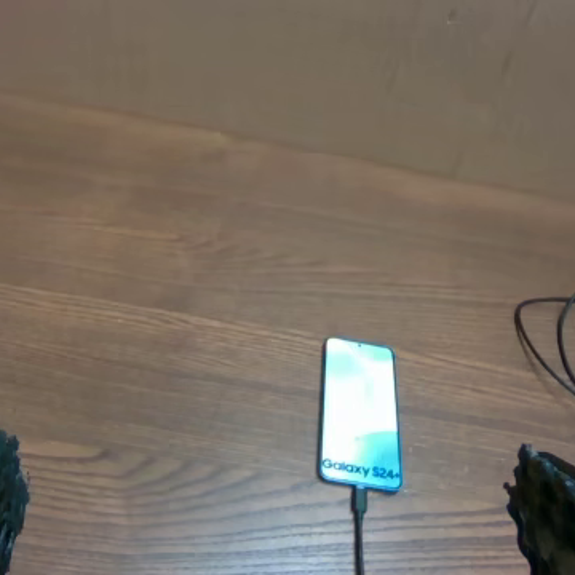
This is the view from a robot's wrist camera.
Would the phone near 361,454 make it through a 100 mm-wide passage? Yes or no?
yes

